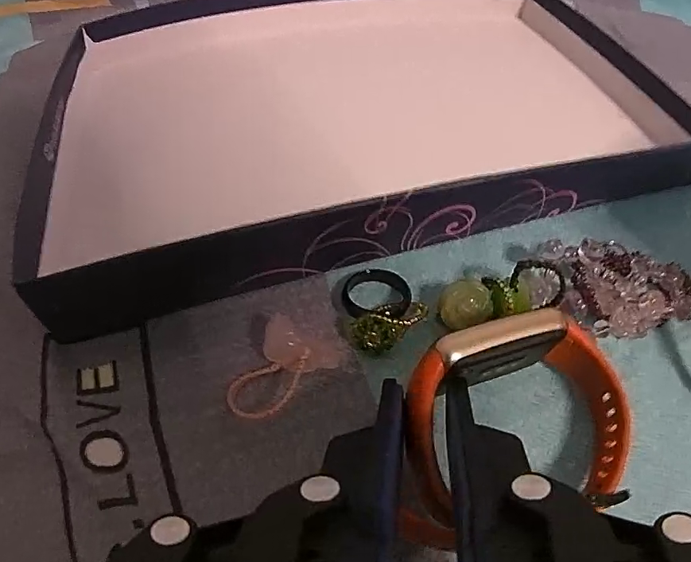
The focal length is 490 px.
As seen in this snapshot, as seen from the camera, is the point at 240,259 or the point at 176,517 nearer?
the point at 176,517

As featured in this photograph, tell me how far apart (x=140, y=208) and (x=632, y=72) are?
0.261 metres

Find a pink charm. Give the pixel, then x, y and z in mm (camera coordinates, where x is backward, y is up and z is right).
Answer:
[289, 345], at (-147, -19, -17)

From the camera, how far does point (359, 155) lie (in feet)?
0.647

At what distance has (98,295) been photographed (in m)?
0.134

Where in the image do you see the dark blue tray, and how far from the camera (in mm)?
(496,218), 170 mm

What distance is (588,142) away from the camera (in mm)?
213

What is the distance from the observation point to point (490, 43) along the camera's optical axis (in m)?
0.268

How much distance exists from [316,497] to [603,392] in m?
0.093

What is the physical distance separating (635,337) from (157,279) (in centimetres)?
16.0

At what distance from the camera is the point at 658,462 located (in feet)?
0.404

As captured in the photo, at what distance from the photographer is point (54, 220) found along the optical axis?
16.0 cm

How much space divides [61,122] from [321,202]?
0.125 metres

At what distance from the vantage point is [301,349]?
147 millimetres

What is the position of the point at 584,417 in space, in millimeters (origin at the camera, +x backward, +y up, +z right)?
(-134, -43, 72)

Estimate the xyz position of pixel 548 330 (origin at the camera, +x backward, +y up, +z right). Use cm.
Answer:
(-12.1, -1.3, 5.3)

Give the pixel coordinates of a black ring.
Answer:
(373, 293)

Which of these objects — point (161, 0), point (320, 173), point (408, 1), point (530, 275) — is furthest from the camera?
point (161, 0)

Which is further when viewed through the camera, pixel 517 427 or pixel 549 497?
pixel 517 427

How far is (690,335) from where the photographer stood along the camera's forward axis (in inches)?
5.91

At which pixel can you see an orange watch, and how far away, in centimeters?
(599, 392), 12.7 centimeters
